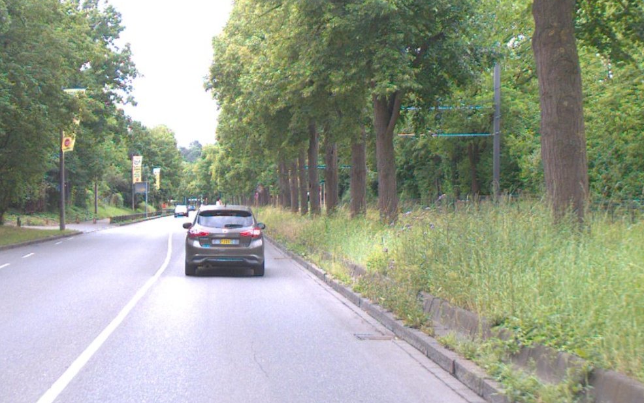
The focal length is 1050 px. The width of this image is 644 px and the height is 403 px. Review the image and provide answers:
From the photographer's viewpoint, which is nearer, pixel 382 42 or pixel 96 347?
pixel 96 347

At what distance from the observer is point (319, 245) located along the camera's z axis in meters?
29.5

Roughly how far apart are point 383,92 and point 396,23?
5.66 ft

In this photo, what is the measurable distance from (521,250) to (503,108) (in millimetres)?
63127

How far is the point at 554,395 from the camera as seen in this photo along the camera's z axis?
24.6 ft

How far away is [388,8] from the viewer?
1042 inches

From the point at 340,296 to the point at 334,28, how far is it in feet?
34.1

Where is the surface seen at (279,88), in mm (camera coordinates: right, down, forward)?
(-1396, -3505, 34396)

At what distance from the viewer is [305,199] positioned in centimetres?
6226

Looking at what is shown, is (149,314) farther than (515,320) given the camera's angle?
Yes

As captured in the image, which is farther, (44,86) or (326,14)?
(44,86)

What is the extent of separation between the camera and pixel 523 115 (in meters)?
71.1

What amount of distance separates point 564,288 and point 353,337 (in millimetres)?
3505

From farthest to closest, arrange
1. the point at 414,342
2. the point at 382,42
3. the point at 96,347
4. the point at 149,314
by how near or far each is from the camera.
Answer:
the point at 382,42, the point at 149,314, the point at 414,342, the point at 96,347

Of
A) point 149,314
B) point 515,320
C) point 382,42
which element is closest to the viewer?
point 515,320

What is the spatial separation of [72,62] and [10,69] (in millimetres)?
8026

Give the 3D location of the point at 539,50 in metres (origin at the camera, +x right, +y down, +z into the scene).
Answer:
(3.02, -2.01, 14.95)

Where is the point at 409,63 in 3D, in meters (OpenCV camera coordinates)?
(2.24, -3.39, 27.48)

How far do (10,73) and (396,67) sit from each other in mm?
18163

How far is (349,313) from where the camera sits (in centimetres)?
1561

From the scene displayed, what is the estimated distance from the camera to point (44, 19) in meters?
46.4

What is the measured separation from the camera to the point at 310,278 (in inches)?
926

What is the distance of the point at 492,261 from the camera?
11.7m
